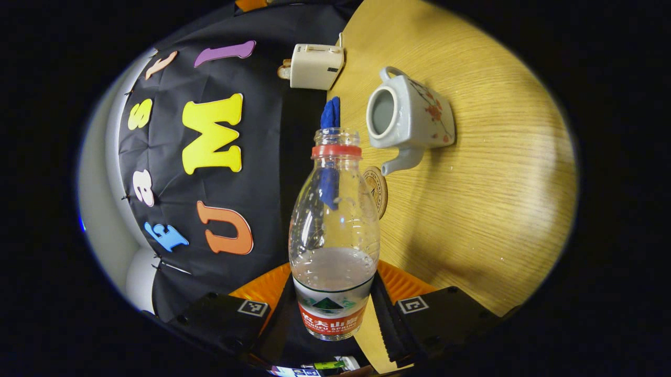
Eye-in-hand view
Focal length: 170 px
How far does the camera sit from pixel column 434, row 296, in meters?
0.058
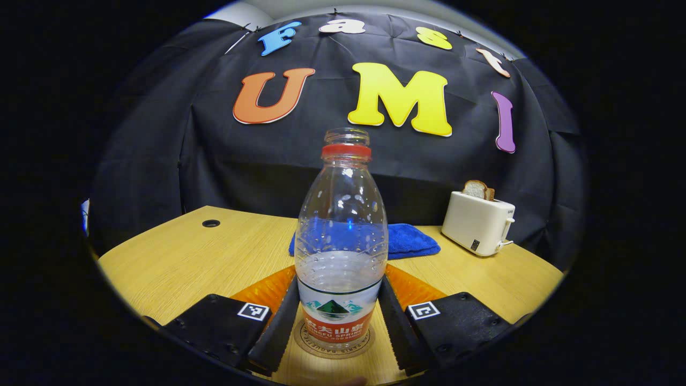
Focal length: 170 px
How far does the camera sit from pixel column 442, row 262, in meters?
0.282
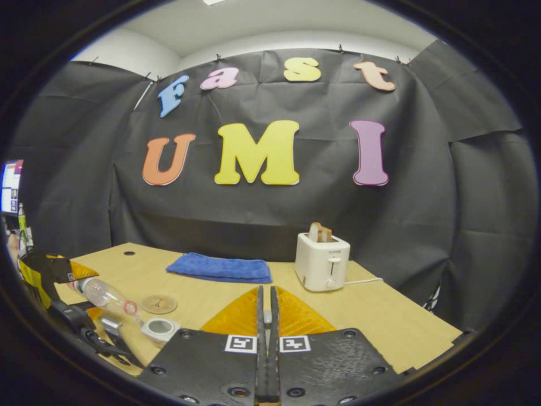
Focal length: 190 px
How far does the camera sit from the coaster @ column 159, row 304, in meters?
0.310
